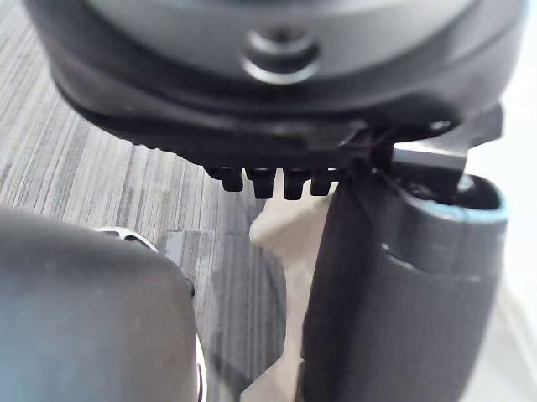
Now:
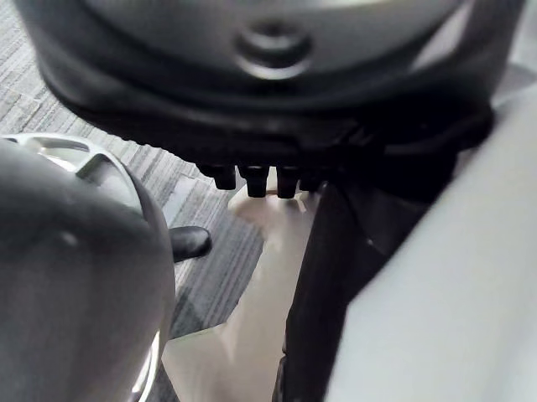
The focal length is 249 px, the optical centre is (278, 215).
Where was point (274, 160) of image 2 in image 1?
on the gripper
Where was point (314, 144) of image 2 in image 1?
on the gripper
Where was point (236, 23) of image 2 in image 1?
moved
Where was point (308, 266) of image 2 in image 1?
on the gripper
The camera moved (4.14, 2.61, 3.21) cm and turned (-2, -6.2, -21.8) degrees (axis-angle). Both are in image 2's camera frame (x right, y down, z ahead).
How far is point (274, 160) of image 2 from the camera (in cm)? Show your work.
Match in image 1: it moves with the camera, so can't triangulate
Depth by eye ≈ 6.6 cm
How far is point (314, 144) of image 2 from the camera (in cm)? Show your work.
Match in image 1: it moves with the camera, so can't triangulate
Depth by eye ≈ 5.9 cm
